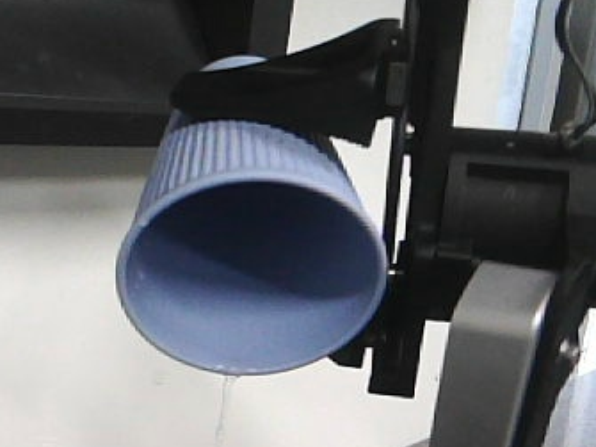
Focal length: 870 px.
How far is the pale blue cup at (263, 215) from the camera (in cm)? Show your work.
Physical size ≈ 8.0 cm
Opposite edges: (230, 373), (281, 130)
Apparent size = √((281 - 230)² + (373 - 130)²) = 248 px
Distance from the camera = focal length · physical size / apparent size = 870 · 8.0 / 248 = 28.1 cm
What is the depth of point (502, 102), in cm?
82.7
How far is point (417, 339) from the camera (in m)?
0.30
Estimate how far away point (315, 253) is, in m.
0.30
